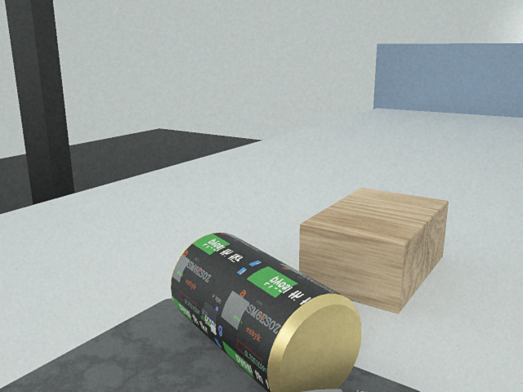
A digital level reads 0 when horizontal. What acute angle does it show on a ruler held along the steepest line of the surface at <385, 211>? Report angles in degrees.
Approximately 0 degrees.
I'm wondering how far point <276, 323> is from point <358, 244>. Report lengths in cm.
Approximately 14 centimetres.
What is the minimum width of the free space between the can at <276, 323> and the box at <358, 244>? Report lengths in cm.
Approximately 5 centimetres.
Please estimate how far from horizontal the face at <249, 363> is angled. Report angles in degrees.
Approximately 81 degrees.
